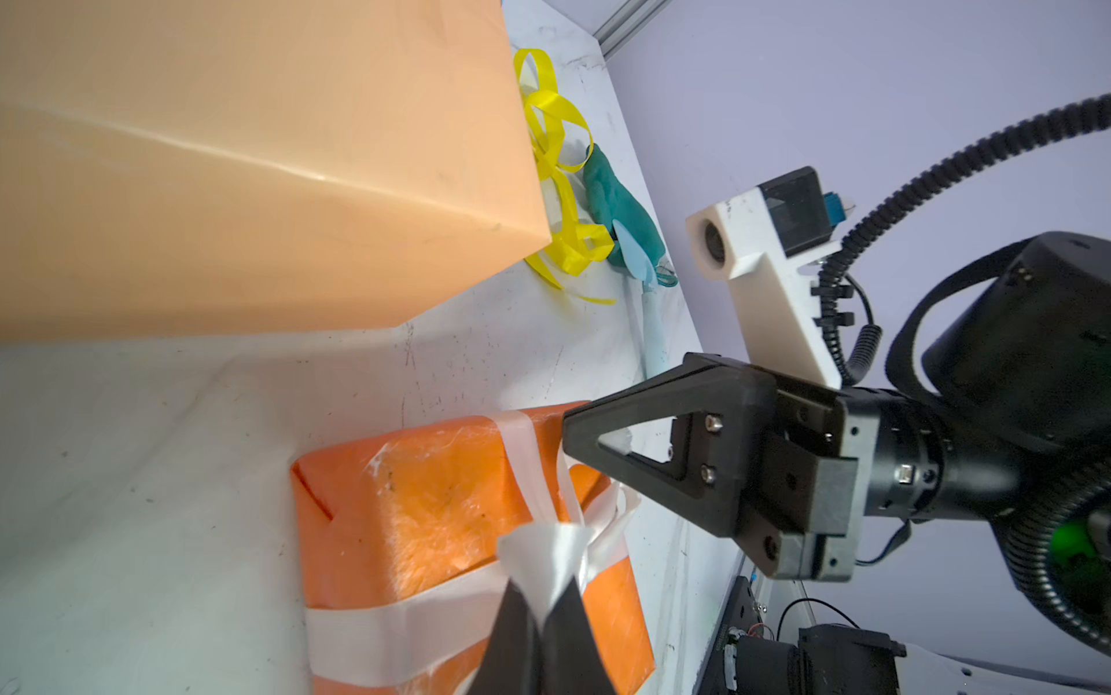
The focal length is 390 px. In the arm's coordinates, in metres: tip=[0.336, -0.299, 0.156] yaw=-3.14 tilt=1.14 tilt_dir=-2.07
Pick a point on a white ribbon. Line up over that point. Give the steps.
White ribbon: pixel (372, 647)
Where the gripper would land: (422, 559)
Error right in the picture ≈ -0.007 m
Error up in the picture ≈ -0.023 m
Picture right, in the arm's axes = (cos(yaw), sin(yaw)) = (cos(-3.14), sin(-3.14)) = (-1.000, -0.002)
Picture up, in the arm's axes = (-sin(yaw), cos(yaw)) = (0.002, -1.000)
Move = error right * picture right + error up * picture up = -0.007 * (-1.000, -0.002) + (-0.023) * (0.002, -1.000) = (0.007, 0.023) m
New position = tip + move = (0.336, -0.299) + (0.007, 0.023) = (0.343, -0.276) m
Length of the move = sqrt(0.007^2 + 0.023^2) = 0.024 m
Lined up to begin with (within 0.02 m)? 0.024 >= 0.02, so no
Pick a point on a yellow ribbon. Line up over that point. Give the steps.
Yellow ribbon: pixel (588, 237)
Where the gripper would land: (422, 559)
Error right in the picture ≈ 0.180 m
Error up in the picture ≈ 0.274 m
Picture right, in the arm's axes = (cos(yaw), sin(yaw)) = (cos(-3.14), sin(-3.14)) = (-1.000, -0.002)
Picture up, in the arm's axes = (-sin(yaw), cos(yaw)) = (0.002, -1.000)
Move = error right * picture right + error up * picture up = 0.180 * (-1.000, -0.002) + 0.274 * (0.002, -1.000) = (-0.179, -0.274) m
New position = tip + move = (0.336, -0.299) + (-0.179, -0.274) = (0.157, -0.573) m
Length of the move = sqrt((-0.179)^2 + (-0.274)^2) = 0.327 m
Lined up to begin with (within 0.02 m)? 0.327 >= 0.02, so no
